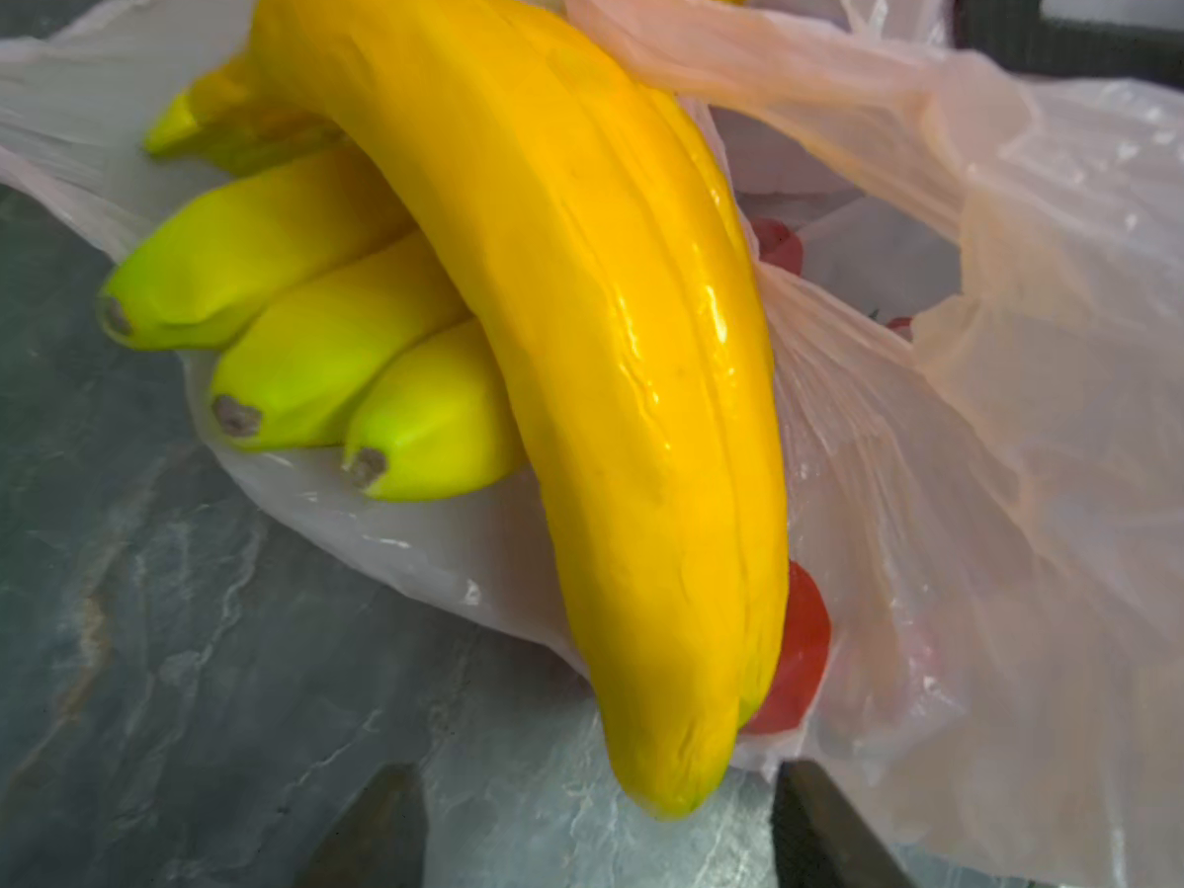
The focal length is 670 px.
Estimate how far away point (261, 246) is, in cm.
12.3
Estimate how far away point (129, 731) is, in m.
0.180
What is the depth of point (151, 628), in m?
0.190
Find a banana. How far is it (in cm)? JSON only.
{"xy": [316, 347], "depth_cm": 11.8}
